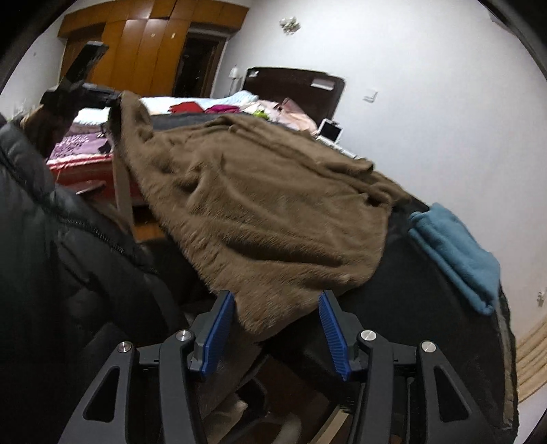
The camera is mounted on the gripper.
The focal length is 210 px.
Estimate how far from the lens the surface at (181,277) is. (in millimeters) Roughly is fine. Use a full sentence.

From the viewpoint of this photo, the surface at (181,277) is 359 millimeters away.

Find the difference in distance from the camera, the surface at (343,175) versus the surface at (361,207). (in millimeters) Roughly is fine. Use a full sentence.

The range offset of the surface at (343,175) beyond the surface at (361,207) is 56 millimeters.

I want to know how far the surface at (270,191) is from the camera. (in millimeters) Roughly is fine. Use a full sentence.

The surface at (270,191) has a depth from the camera of 261 millimeters.

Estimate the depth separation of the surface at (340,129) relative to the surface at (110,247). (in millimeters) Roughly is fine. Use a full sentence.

Compared with the surface at (110,247), the surface at (340,129) is farther from the lens by 964 millimeters.

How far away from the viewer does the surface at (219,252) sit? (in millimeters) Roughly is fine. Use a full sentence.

The surface at (219,252) has a depth from the camera of 151 millimeters.

